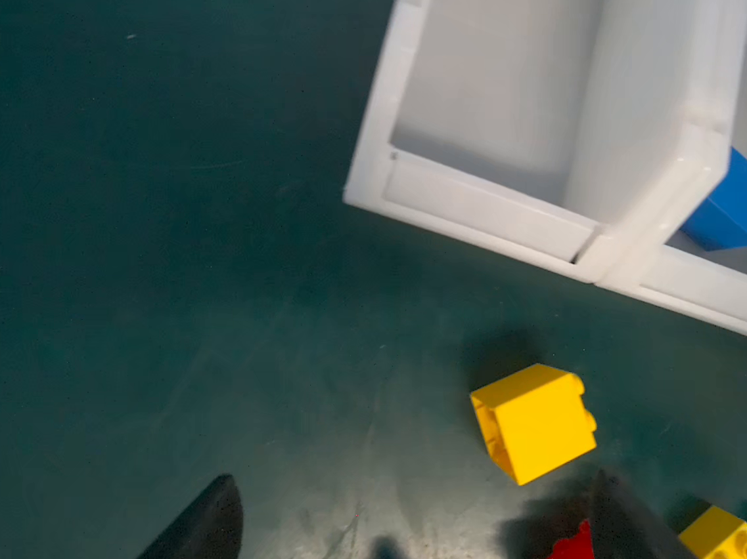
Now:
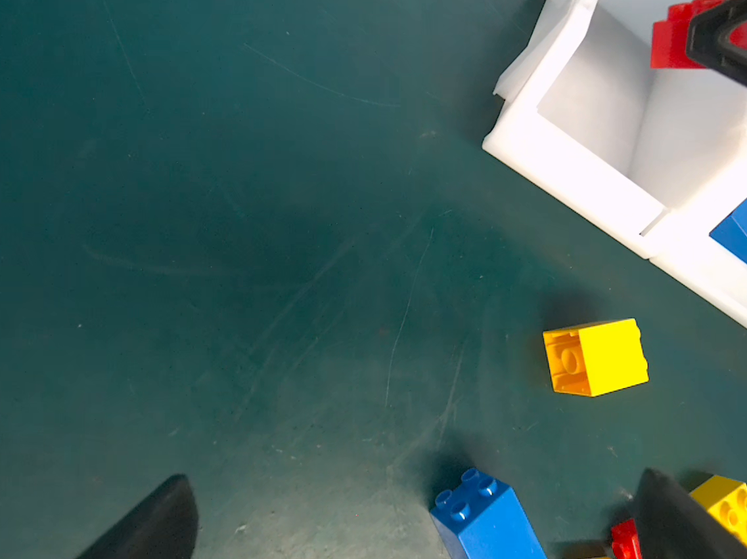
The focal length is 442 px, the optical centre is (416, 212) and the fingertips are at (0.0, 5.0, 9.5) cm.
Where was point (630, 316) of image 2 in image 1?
[570, 363]
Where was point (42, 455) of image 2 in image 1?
out of view
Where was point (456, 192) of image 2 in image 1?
[338, 249]
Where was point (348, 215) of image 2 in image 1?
[199, 318]
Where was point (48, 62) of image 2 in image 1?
out of view
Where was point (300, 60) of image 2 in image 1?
[106, 140]
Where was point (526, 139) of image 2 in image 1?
[391, 183]
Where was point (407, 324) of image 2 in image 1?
[293, 429]
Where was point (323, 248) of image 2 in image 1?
[173, 366]
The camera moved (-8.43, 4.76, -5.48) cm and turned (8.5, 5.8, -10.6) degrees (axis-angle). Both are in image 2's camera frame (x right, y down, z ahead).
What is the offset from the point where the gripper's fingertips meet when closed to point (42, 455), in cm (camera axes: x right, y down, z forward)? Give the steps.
Same point in image 1: out of view, so can't triangulate
Estimated depth ≈ 16.5 cm
Right of the camera ≈ -14.0 cm
Down from the camera ≈ 8.5 cm
From the fingertips = (right, down, depth) − fingertips = (-14.0, 8.5, 16.5) − (0.0, 5.0, 9.5) = (-14.0, 3.5, 7.0) cm
If I closed now, would that point be between the fingertips? no
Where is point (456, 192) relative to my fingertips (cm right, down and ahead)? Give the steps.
Same point in image 1: (338, 249)
Lens distortion: small
Corrected for the turn = (338, 249) rotated by (-8.5, -5.8, 10.6) degrees = (277, 298)
Disparity in x = 277 − 456 = -179 px
Pixels from centre = 277 − 416 = -139 px
Depth = (focal length × move right − pixels from centre × move ahead) / disparity = (442 × (-8.43) − (-139) × (-5.48)) / (-179) = (-3726.06 − 761.72) / (-179) = -4487.78 / (-179) = 25.1 cm
Right of the camera = (x − centre x) × depth / focal length = (456 − 416) × 25.1 / 442 = 2.3 cm
Down from the camera = (y − centre y) × depth / focal length = (192 − 212) × 25.1 / 442 = -1.1 cm
From the fingertips = (right, down, depth) − fingertips = (2.3, -1.1, 25.1) − (0.0, 5.0, 9.5) = (2.3, -6.1, 15.6) cm
If I closed now, would that point be between the fingertips? no
